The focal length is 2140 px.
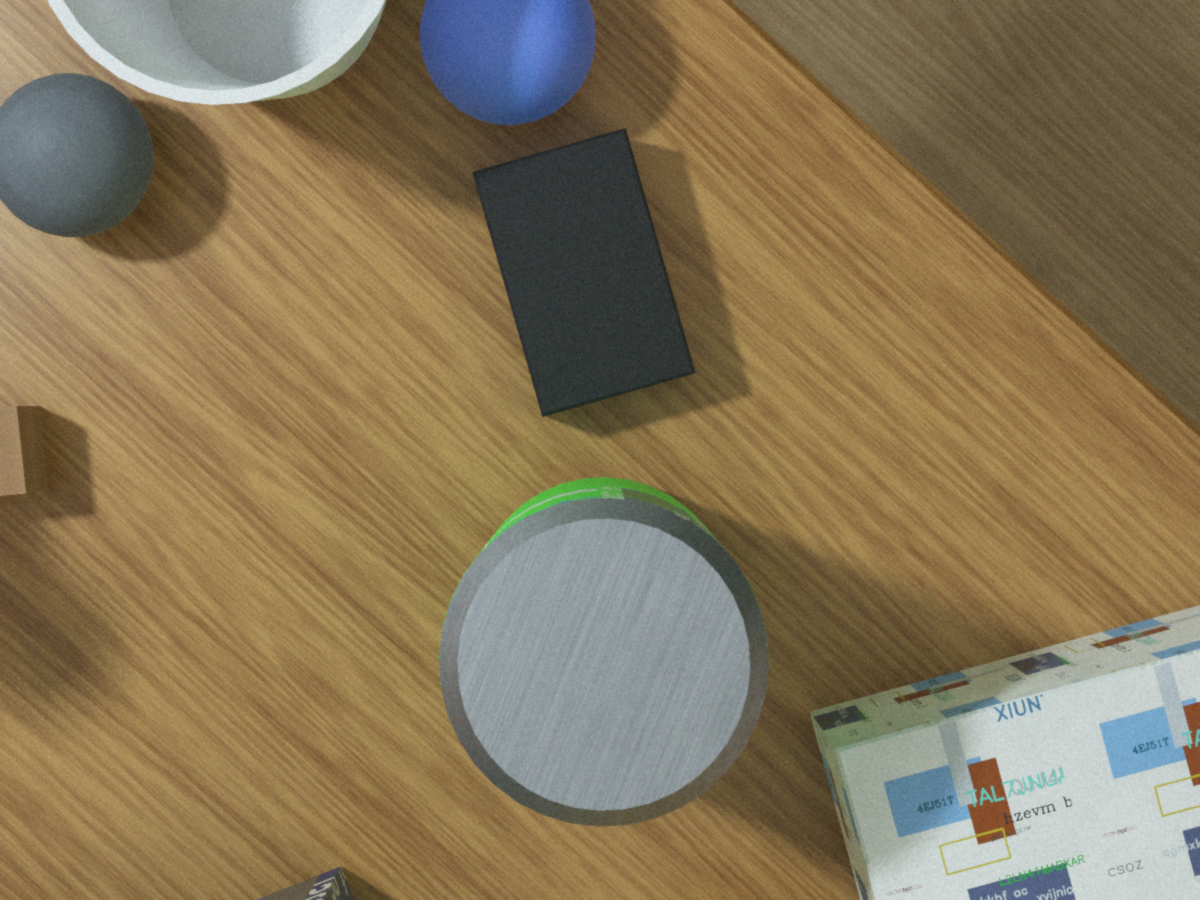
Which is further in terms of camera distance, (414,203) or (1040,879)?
(414,203)

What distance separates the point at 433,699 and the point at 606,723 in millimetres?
130

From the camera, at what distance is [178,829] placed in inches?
21.57

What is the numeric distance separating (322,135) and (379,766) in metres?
0.161

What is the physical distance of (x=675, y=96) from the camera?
54.4 centimetres

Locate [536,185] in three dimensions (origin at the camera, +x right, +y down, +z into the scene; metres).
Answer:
(-0.015, -0.065, 0.523)

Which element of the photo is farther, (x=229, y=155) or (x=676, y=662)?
(x=229, y=155)

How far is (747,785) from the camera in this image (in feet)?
1.797

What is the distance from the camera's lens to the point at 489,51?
502 mm

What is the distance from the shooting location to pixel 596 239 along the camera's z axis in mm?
524

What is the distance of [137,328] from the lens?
1.788ft

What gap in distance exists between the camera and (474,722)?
16.72 inches

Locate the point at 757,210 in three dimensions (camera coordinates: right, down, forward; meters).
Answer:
(0.040, -0.061, 0.544)

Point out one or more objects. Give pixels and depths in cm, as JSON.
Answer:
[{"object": "ball", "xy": [72, 155], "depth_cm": 50.5}]

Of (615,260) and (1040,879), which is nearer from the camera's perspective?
(1040,879)

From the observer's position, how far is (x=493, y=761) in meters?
0.425

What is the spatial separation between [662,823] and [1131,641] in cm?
12.6

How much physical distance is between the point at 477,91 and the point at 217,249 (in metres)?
0.084
